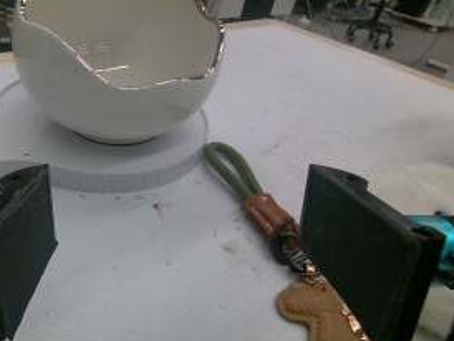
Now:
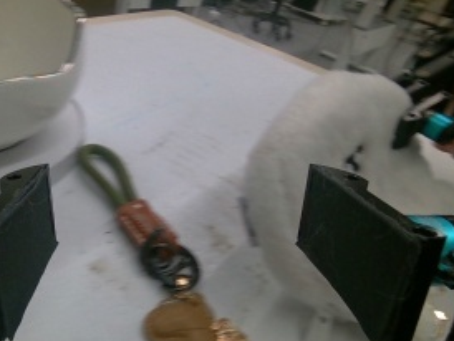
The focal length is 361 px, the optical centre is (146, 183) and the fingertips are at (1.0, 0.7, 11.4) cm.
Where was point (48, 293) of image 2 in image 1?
[191, 265]
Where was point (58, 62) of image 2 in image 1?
[204, 66]
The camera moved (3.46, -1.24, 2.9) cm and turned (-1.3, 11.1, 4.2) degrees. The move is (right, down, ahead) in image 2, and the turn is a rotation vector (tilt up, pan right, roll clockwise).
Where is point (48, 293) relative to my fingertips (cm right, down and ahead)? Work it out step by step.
In image 1: (191, 265)
Lens distortion: small
Corrected for the turn = (191, 265) rotated by (1.3, -11.1, -4.2) degrees = (126, 255)
Disparity in x = 126 - 48 = 78 px
Pixels from centre = 126 - 146 = -20 px
Depth = (focal length * move right - pixels from centre * move ahead) / disparity = (361 * 3.46 - (-20) * 2.9) / 78 = (1249.06 - (-58)) / 78 = 1307.06 / 78 = 16.8 cm
Right of the camera = (x - centre x) * depth / focal length = (48 - 146) * 16.8 / 361 = -4.6 cm
Down from the camera = (y - centre y) * depth / focal length = (293 - 183) * 16.8 / 361 = 5.1 cm
From the fingertips = (right, down, depth) - fingertips = (-4.6, 5.1, 16.8) - (1.0, 0.7, 11.4) = (-5.6, 4.4, 5.4) cm
Between the fingers? no
